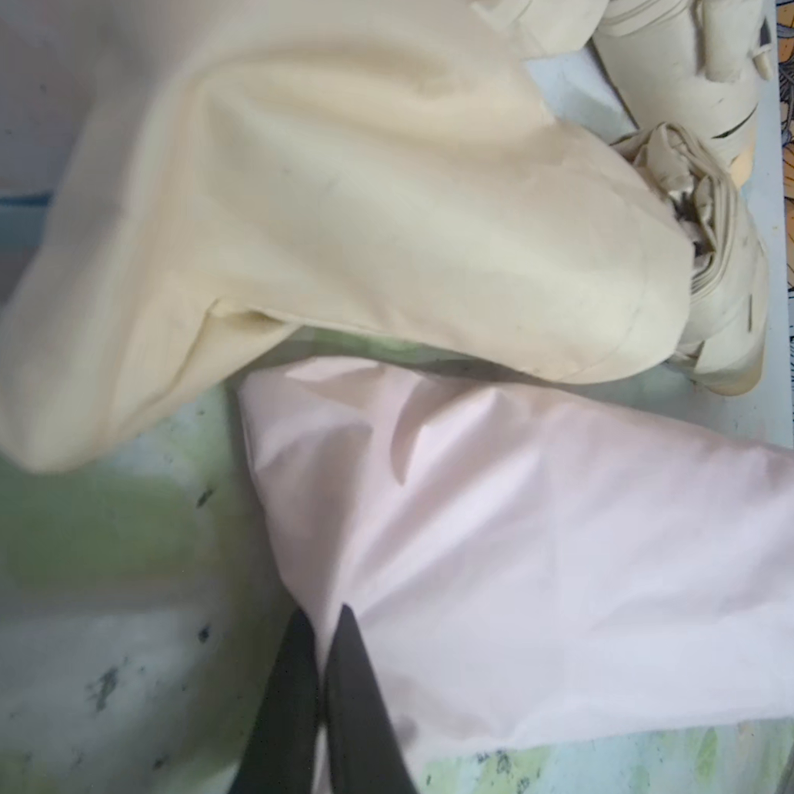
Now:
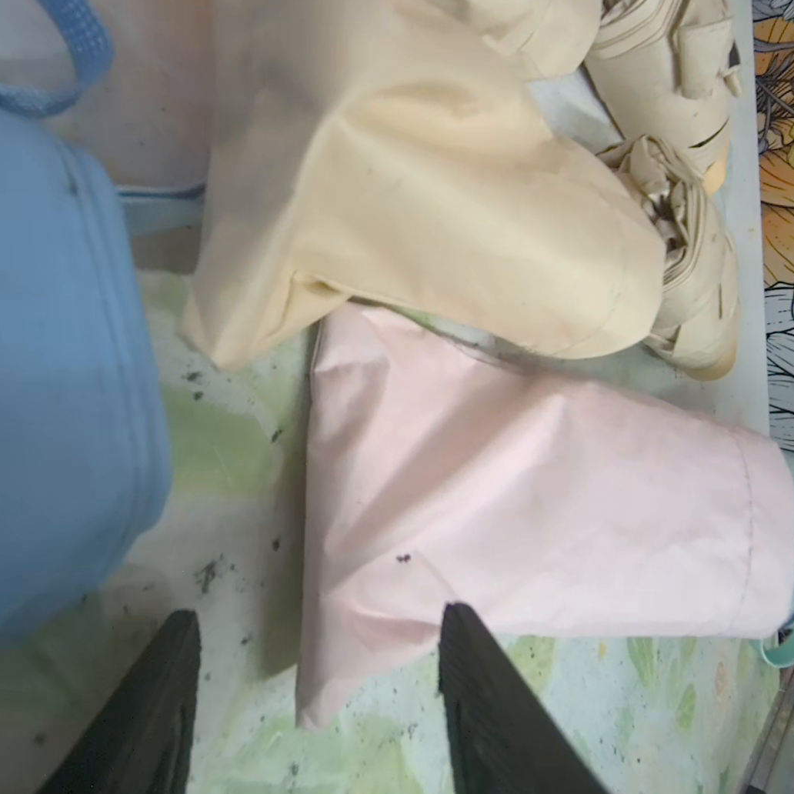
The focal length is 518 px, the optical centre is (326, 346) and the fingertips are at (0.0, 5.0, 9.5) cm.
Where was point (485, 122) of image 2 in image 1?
[465, 103]
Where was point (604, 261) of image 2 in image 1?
[619, 270]
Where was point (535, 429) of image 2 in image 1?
[544, 475]
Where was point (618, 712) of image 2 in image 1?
[631, 772]
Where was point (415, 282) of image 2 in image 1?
[377, 307]
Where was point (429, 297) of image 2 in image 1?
[399, 323]
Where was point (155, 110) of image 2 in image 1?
[30, 89]
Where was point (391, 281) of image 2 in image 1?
[347, 308]
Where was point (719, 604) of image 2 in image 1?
[783, 683]
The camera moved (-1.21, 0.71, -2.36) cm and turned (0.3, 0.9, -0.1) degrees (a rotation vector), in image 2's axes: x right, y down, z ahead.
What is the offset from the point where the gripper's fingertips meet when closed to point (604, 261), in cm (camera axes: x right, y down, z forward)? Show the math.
Same point in image 1: (619, 270)
Lens distortion: small, but non-square pixels can throw off triangulation
Depth by eye: about 11.0 cm
Right of the camera = (x - centre x) * depth / focal length = (604 - 326) * 11.0 / 518 = 5.9 cm
Down from the camera = (y - centre y) * depth / focal length = (261 - 346) * 11.0 / 518 = -1.8 cm
Offset = (right, down, depth) - fingertips = (5.9, -1.8, 11.0) - (0.0, 5.0, 9.5) = (5.9, -6.8, 1.5) cm
Between the fingers? no
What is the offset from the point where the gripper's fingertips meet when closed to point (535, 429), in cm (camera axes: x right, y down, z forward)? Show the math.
Same point in image 1: (544, 475)
Lens distortion: small
Corrected for the turn = (544, 475) rotated by (-0.3, -0.9, 0.1) degrees = (535, 477)
Shift in y = 477 - 429 = 48 px
Pixels from centre = 477 - 346 = 131 px
Depth = (focal length * move down - pixels from centre * move ahead) / shift = (518 * 0.71 - 131 * (-2.36)) / 48 = (367.78 - (-309.16)) / 48 = 676.94 / 48 = 14.1 cm
Right of the camera: about 5.7 cm
Down from the camera: about 2.1 cm
Offset = (right, down, depth) - fingertips = (5.7, 2.1, 14.1) - (0.0, 5.0, 9.5) = (5.7, -2.9, 4.6) cm
Between the fingers? no
